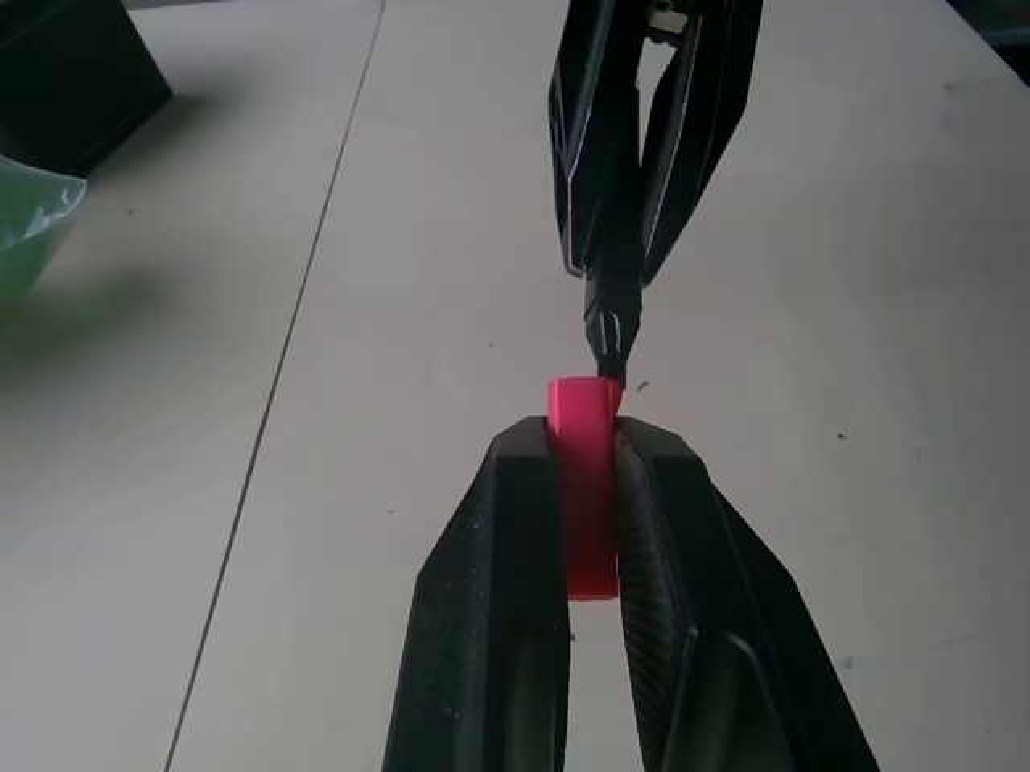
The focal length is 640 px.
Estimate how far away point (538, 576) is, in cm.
6.4
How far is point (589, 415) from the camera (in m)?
0.094
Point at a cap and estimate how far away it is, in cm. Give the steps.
Location: (583, 483)
Edge pixels: (581, 599), (584, 377)
Span in pixels = √((584 - 581)² + (599 - 377)²) = 222 px
Actual span ≈ 3.2 cm
Distance from the camera = focal length · actual span / span in pixels = 640 · 3.2 / 222 = 9.2 cm
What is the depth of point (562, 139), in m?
0.118
